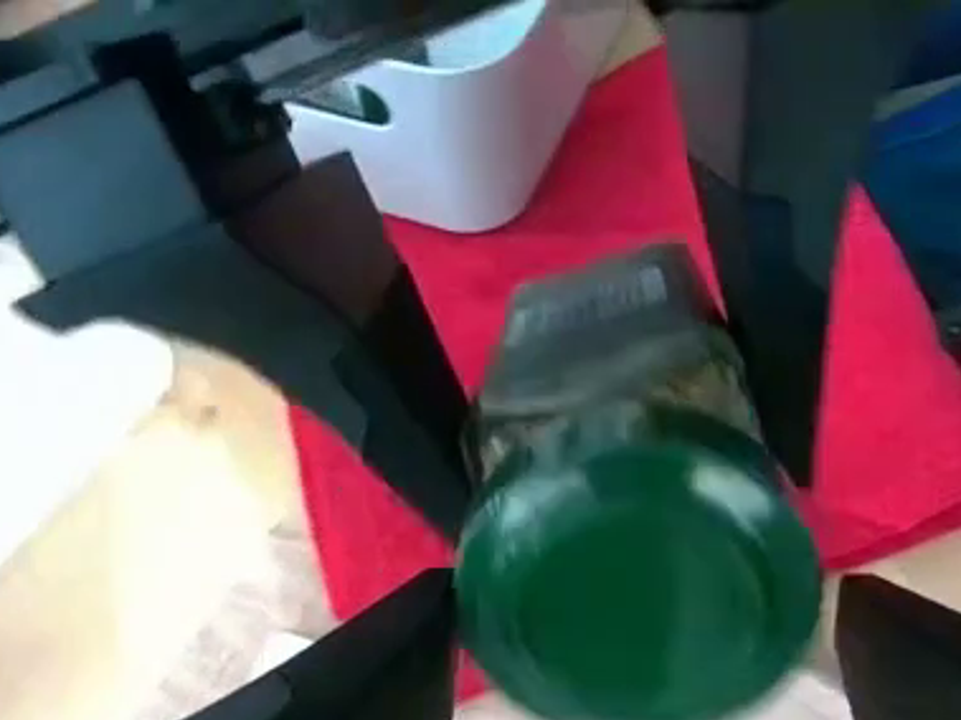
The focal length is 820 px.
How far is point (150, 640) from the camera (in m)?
0.259
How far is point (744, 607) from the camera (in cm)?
9.5
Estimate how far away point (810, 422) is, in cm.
11.9
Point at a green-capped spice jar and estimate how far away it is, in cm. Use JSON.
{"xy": [637, 579], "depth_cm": 9.5}
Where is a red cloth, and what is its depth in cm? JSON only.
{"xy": [926, 470], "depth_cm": 25.2}
